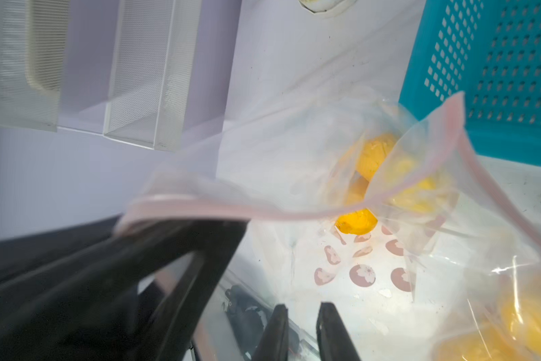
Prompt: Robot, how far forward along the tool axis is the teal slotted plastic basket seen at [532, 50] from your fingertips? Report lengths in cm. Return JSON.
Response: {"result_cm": 21.7}

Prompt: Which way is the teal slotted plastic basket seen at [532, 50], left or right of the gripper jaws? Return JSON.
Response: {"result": "right"}

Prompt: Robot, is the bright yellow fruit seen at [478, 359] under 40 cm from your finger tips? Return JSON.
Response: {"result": true}

